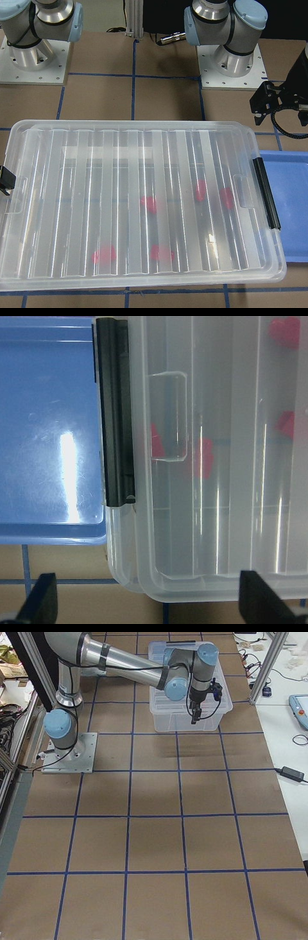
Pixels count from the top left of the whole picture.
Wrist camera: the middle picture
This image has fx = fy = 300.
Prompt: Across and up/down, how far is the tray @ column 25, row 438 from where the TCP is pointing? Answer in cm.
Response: left by 16.5 and up by 7.3

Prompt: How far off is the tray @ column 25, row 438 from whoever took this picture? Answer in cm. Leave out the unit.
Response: 45.8

